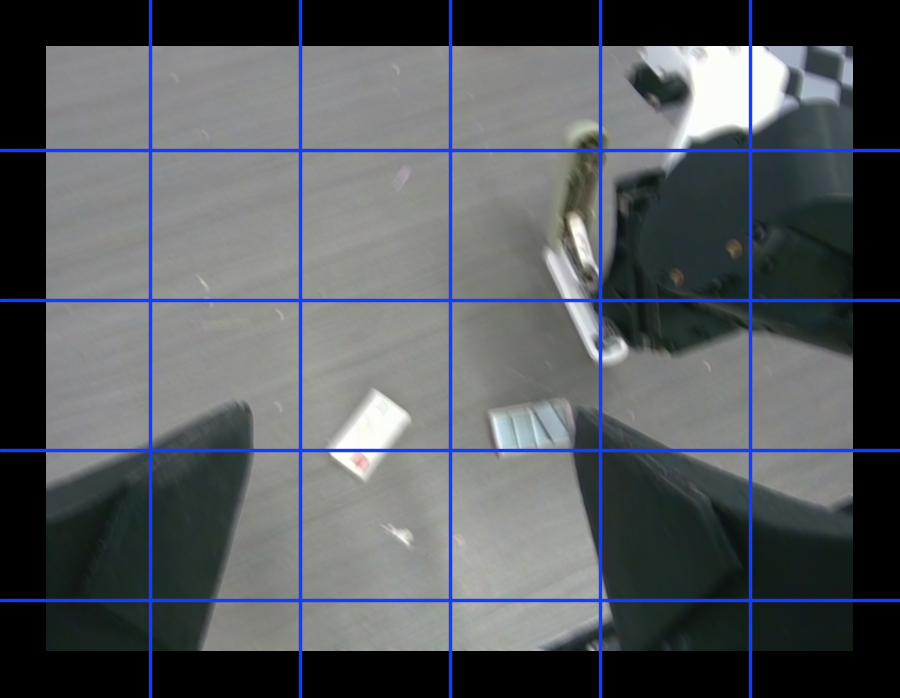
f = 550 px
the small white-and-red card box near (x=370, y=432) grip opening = 31 mm
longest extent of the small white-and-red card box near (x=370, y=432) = 56 mm
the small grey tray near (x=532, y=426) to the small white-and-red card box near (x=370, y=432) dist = 116 mm
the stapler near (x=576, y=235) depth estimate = 406 mm
